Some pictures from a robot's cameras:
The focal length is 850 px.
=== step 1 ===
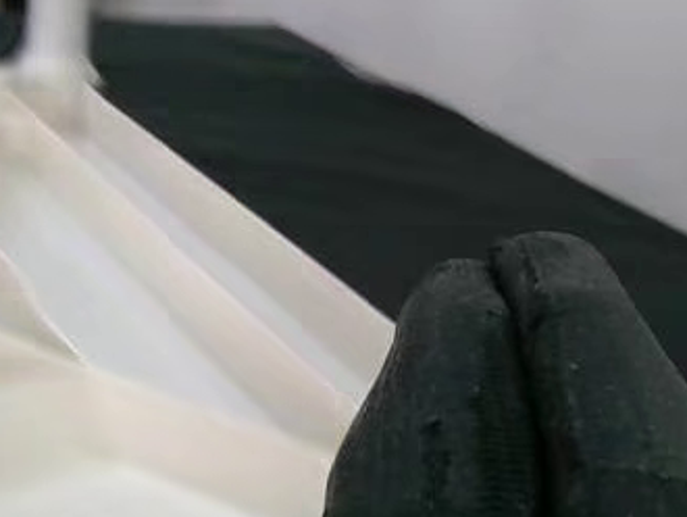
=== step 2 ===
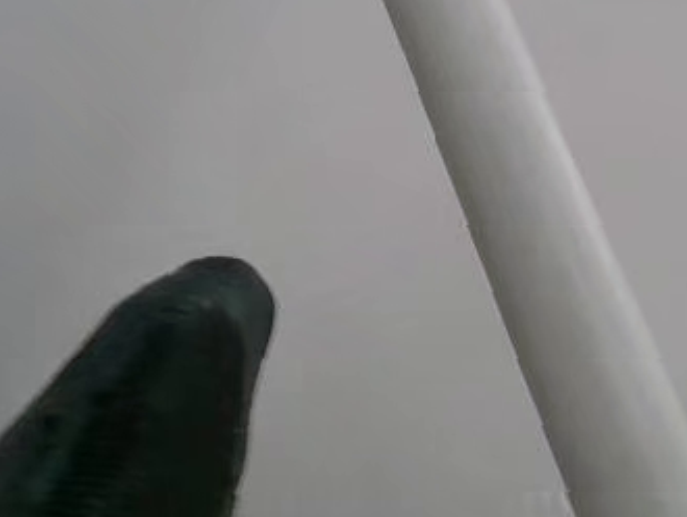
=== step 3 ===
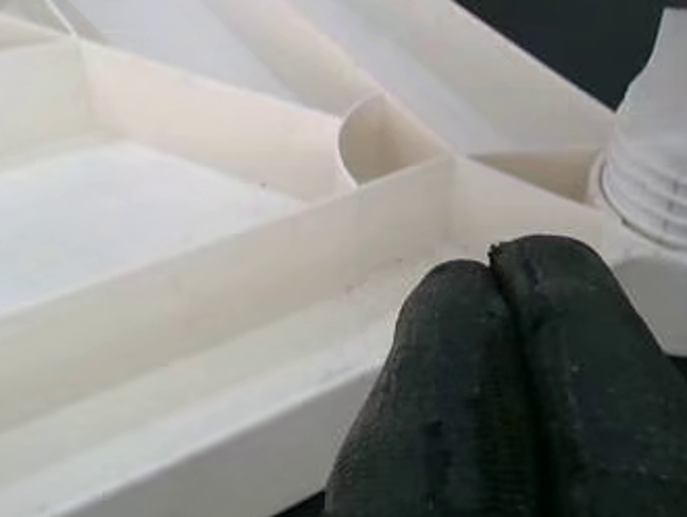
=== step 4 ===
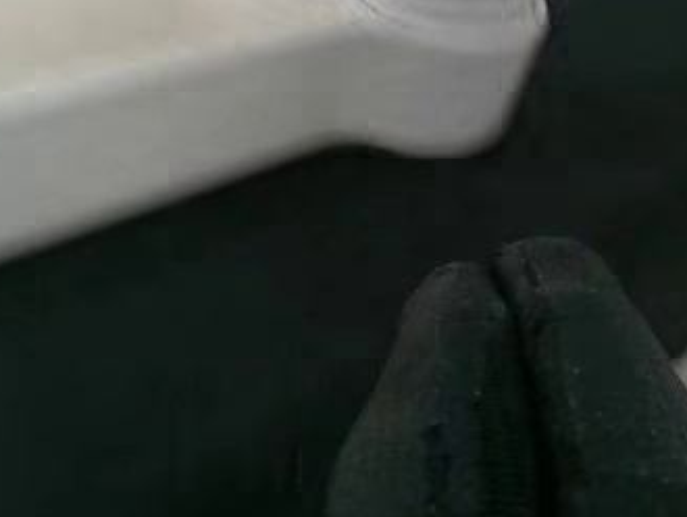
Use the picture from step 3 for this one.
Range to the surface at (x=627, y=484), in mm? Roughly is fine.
60 millimeters
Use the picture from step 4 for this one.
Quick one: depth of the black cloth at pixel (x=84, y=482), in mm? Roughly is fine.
148 millimeters
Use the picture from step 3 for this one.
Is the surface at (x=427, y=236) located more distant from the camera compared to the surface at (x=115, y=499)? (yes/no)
Yes
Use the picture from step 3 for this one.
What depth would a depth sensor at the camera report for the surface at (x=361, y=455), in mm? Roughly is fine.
70 millimeters
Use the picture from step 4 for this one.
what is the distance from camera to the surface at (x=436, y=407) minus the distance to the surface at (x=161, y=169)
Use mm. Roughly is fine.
-130 millimeters
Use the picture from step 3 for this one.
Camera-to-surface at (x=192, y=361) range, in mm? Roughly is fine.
206 millimeters
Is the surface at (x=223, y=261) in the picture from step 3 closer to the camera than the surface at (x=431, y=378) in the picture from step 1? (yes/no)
No
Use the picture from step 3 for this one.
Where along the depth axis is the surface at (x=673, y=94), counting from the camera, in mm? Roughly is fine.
191 millimeters
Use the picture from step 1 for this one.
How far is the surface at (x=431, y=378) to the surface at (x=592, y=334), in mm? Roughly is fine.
15 millimeters
